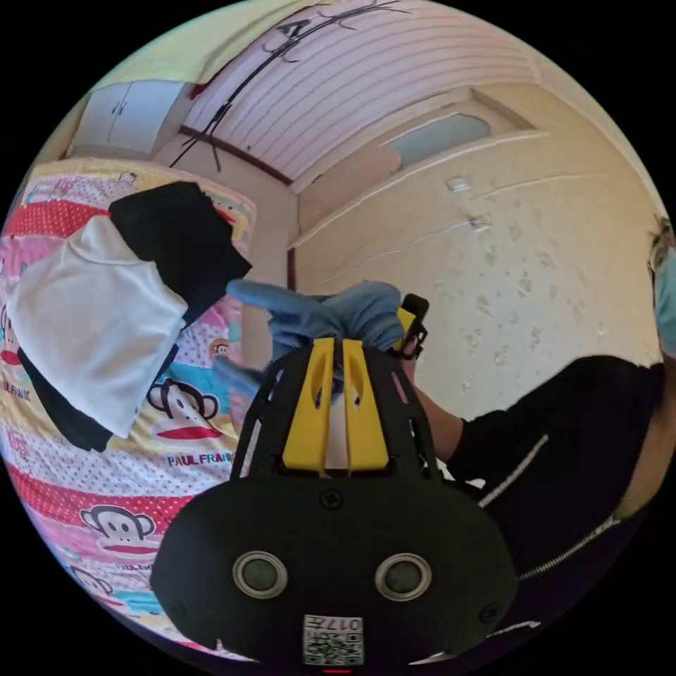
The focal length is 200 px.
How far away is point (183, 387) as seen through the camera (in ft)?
1.463

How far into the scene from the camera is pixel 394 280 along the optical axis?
1075 mm

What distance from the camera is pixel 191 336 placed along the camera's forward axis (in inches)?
18.58
